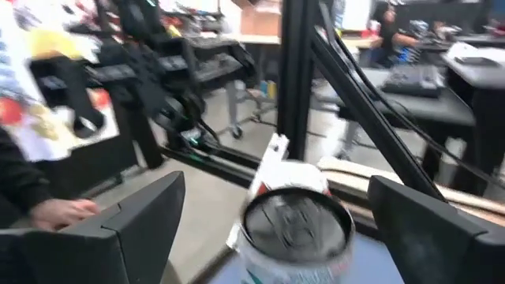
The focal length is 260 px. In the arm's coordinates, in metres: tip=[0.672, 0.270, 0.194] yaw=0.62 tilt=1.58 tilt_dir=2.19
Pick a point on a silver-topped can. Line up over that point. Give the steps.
Silver-topped can: at (296, 227)
Going straight down, the gripper lands at: (278, 233)
Offset right in the image ≈ 0.009 m
Offset up in the image ≈ 0.004 m
Image right, in the arm's axes = (cos(yaw), sin(yaw)) = (cos(0.62), sin(0.62)) = (0.814, 0.581)
Image up, in the arm's axes = (-sin(yaw), cos(yaw)) = (-0.581, 0.814)
Move = offset right × image right + offset up × image up = 0.009 × (0.814, 0.581) + 0.004 × (-0.581, 0.814) = (0.005, 0.008) m
Goal = tip + move = (0.672, 0.270) + (0.005, 0.008) = (0.677, 0.278) m
Length of the move = √(0.005² + 0.008²) = 0.009 m
Lined up to begin with (within 0.02 m)? 0.009 < 0.02, so yes
